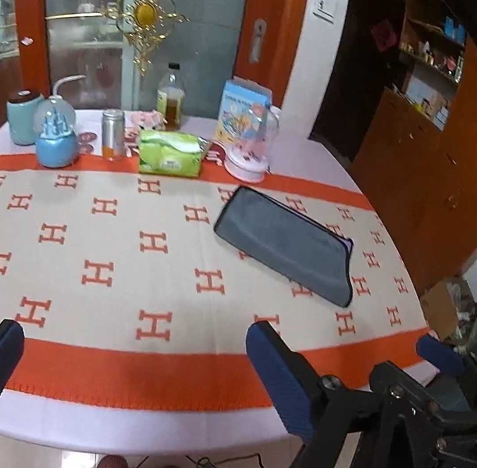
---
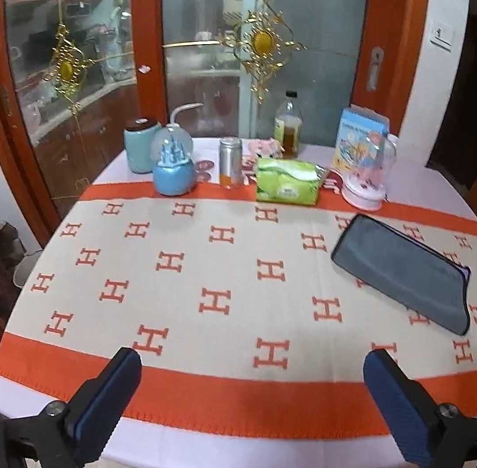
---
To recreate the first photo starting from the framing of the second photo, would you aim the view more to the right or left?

Right.

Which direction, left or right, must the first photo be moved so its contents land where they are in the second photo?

Right.

